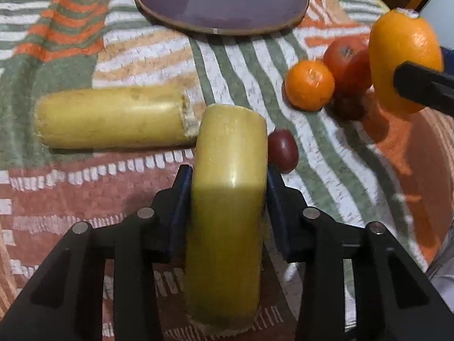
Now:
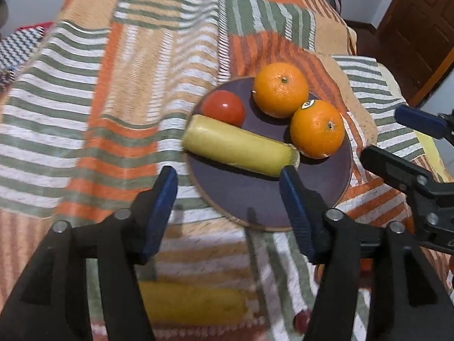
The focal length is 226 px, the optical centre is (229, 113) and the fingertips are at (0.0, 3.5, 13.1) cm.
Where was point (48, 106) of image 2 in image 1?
out of view
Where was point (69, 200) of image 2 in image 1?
[23, 43]
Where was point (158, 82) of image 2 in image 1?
out of view
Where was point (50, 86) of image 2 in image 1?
out of view
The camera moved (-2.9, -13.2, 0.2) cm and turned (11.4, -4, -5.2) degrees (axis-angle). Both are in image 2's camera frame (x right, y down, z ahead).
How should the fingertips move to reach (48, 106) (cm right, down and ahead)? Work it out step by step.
Same point in image 1: out of view, so can't triangulate
Estimated depth ≈ 21.3 cm
Right of the camera ≈ -22.6 cm
Down from the camera ≈ -0.7 cm
From the fingertips = (right, down, depth) − fingertips = (-22.6, -0.7, 21.3) − (0.0, 3.5, 13.1) = (-22.6, -4.2, 8.2) cm
Between the fingers? no
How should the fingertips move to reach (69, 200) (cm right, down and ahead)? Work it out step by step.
Same point in image 1: (23, 43)
Lens distortion: too large to triangulate
Estimated depth ≈ 15.7 cm
Right of the camera ≈ -14.8 cm
Down from the camera ≈ 8.1 cm
From the fingertips = (right, down, depth) − fingertips = (-14.8, 8.1, 15.7) − (0.0, 3.5, 13.1) = (-14.8, 4.6, 2.6) cm
Between the fingers? no
